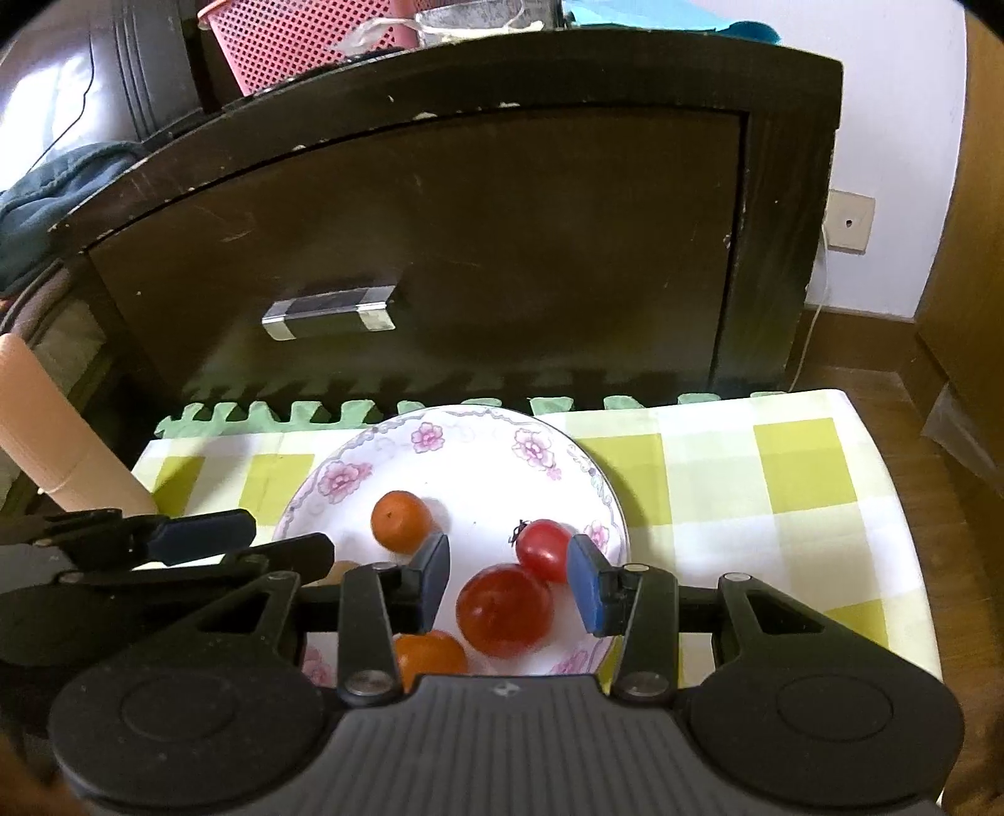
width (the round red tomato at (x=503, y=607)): 0.041 m
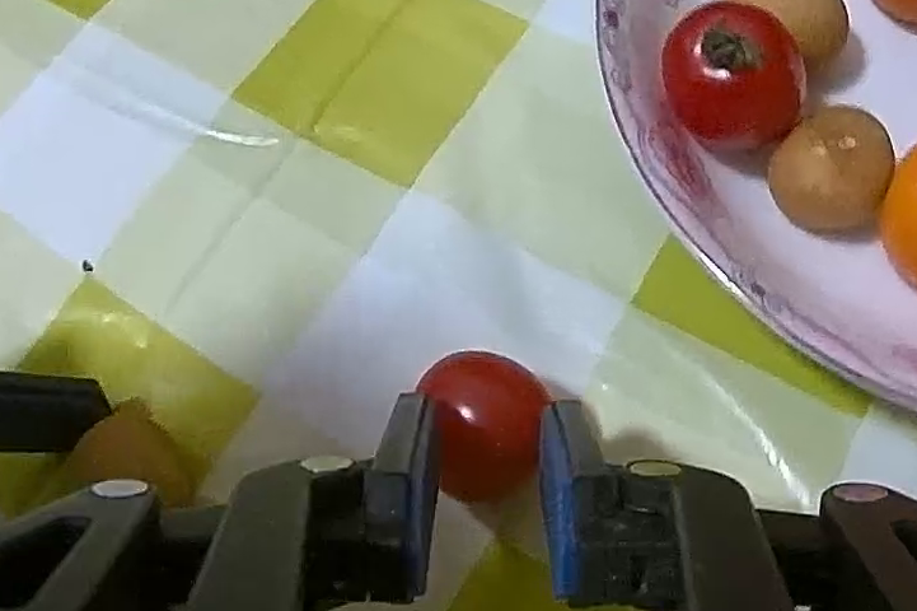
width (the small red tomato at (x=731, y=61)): 0.029 m
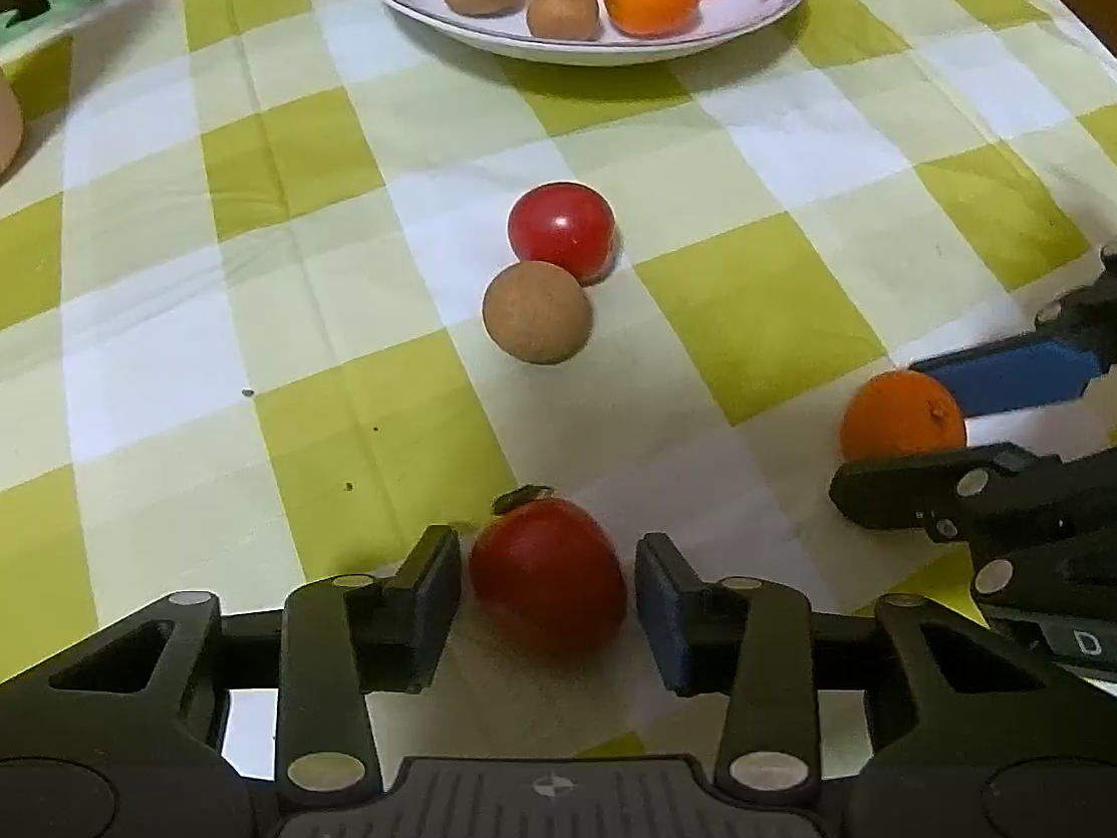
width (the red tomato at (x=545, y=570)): 0.034 m
